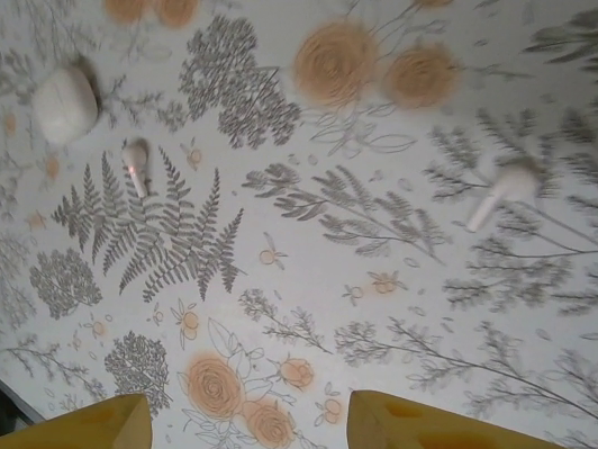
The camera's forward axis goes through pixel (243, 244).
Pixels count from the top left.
[request] In cm, how far is the white earbud from the fingertips along x, y and z, given camera axes x right, y down, z forward? Positive values mean it lies in that axis's positive direction from the fingertips.
[reply] (-6.7, -8.3, 17.7)
